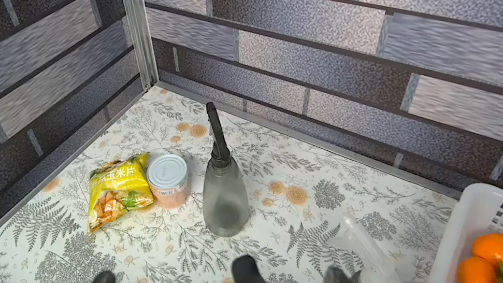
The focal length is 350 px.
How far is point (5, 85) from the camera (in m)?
0.646
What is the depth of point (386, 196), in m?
0.656
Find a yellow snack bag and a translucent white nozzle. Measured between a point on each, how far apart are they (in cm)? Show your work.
Yellow snack bag: pixel (119, 185), depth ~ 65.0 cm
Translucent white nozzle: pixel (378, 278), depth ~ 38.0 cm
Difference in the image plane ~ 35.8 cm
Depth difference = 65.0 - 38.0 = 27.0 cm
Total distance = sqrt(difference in the image plane**2 + depth difference**2) = sqrt(35.8**2 + 27.0**2) = 44.8 cm
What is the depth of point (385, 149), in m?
0.725
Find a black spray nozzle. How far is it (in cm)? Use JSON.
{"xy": [219, 153], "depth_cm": 52.6}
